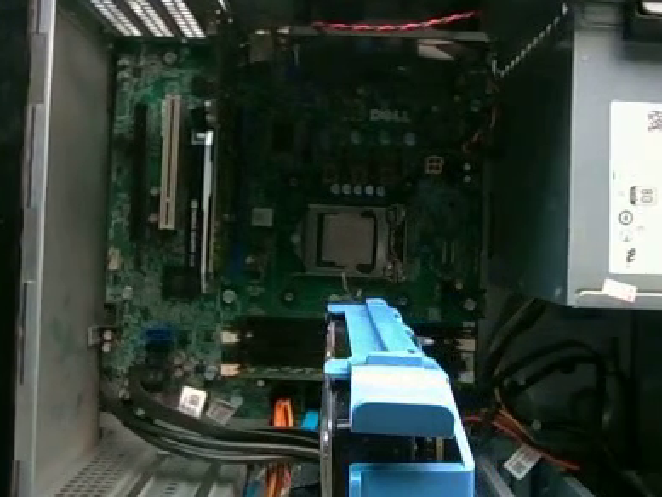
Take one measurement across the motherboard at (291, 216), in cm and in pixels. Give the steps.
Physical size ≈ 24.4 cm
Edge pixels: (109, 210), (481, 224)
Size in pixels = √((481 - 109)² + (224 - 210)²) = 372 px
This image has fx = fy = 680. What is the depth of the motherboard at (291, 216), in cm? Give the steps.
Distance = focal length × physical size / size in pixels = 680 × 24.4 / 372 = 44.6 cm
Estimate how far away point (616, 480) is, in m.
0.395
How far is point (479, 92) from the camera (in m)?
0.442
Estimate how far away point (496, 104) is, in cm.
44.1
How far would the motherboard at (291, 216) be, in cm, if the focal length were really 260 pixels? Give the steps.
Distance = focal length × physical size / size in pixels = 260 × 24.4 / 372 = 17.1 cm
